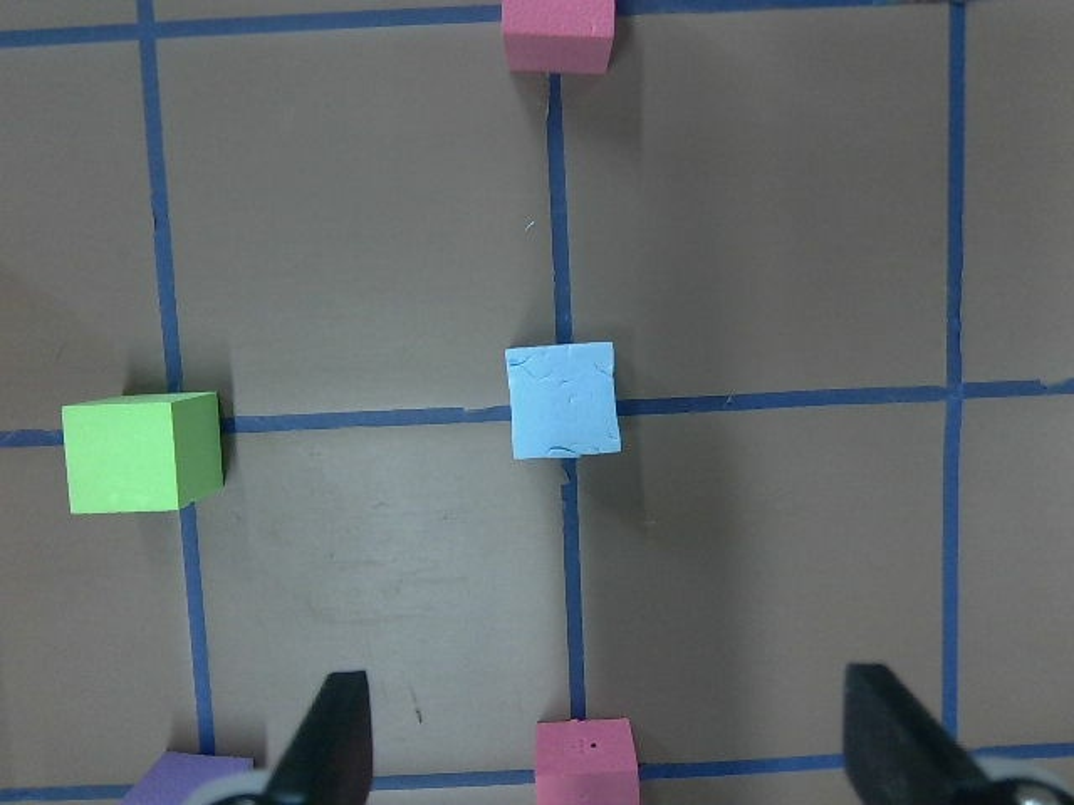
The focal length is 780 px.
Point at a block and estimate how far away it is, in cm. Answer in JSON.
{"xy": [143, 453], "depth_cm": 42.3}
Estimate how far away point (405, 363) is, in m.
0.480
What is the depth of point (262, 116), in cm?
46.6
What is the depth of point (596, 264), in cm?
47.5
